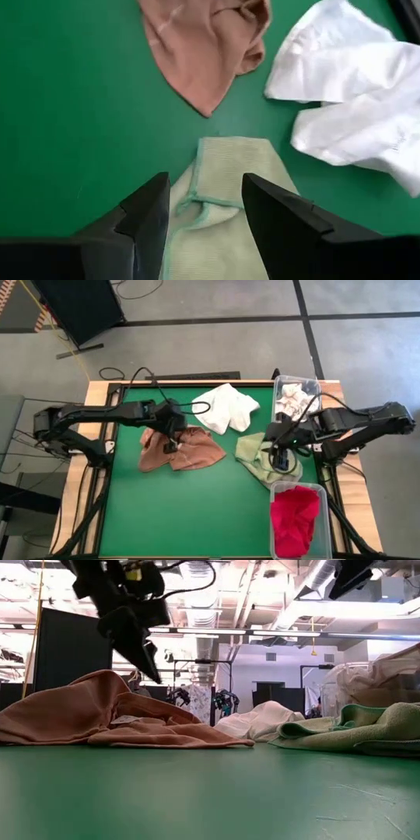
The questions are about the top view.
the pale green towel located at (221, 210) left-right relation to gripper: right
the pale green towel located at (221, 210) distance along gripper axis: 0.130 m
